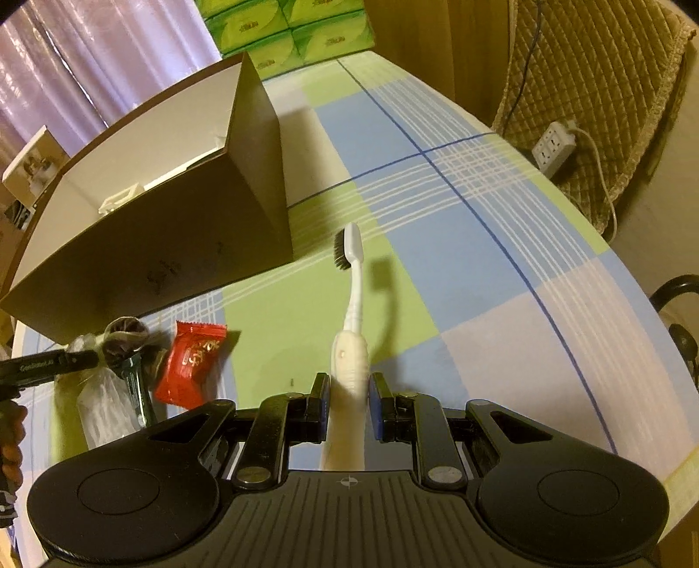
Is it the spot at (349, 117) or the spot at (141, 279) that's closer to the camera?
the spot at (141, 279)

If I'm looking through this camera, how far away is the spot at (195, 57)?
0.971 m

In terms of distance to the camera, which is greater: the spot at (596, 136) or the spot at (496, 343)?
the spot at (596, 136)

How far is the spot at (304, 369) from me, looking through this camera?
0.228 m

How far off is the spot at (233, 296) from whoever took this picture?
0.275 m

